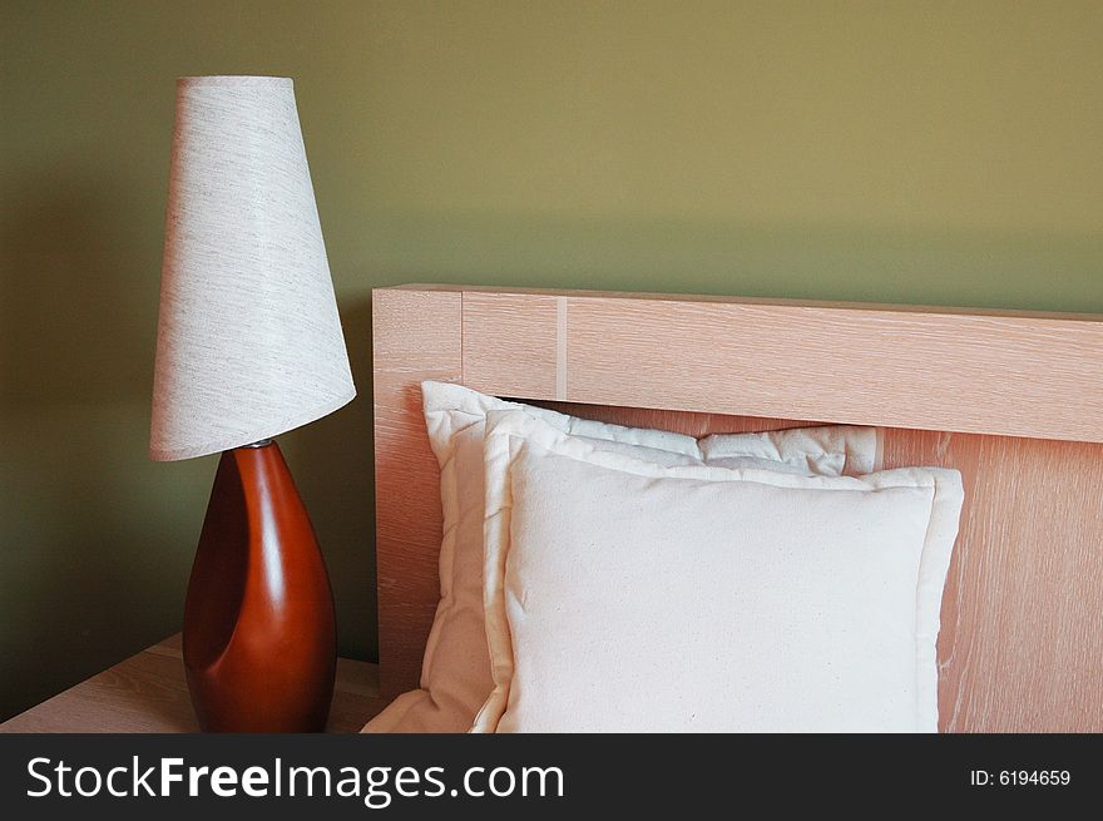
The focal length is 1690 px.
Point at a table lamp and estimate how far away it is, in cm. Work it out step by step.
Position in the image: (250, 397)
Opposite edges: (235, 77), (260, 728)
Apparent span = √((260 - 235)² + (728 - 77)²) = 651 px
True span ≈ 49.8 cm
Distance from the camera = focal length × true span / apparent span = 1690 × 49.8 / 651 = 129.3 cm
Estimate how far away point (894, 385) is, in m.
1.27
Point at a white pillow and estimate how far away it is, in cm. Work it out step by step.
Position in the image: (464, 525)
Opposite edges: (366, 728), (870, 428)
Apparent span = √((870 - 366)² + (728 - 428)²) = 587 px
True span ≈ 46.4 cm
Distance from the camera = focal length × true span / apparent span = 1690 × 46.4 / 587 = 133.6 cm
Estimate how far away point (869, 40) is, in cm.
131.3
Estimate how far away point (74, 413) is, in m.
1.68
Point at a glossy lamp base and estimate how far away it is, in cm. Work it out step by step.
Position in the image: (258, 606)
Opposite edges: (251, 448), (263, 731)
Apparent span = √((263 - 251)² + (731 - 448)²) = 283 px
True span ≈ 22.5 cm
Distance from the camera = focal length × true span / apparent span = 1690 × 22.5 / 283 = 134.4 cm
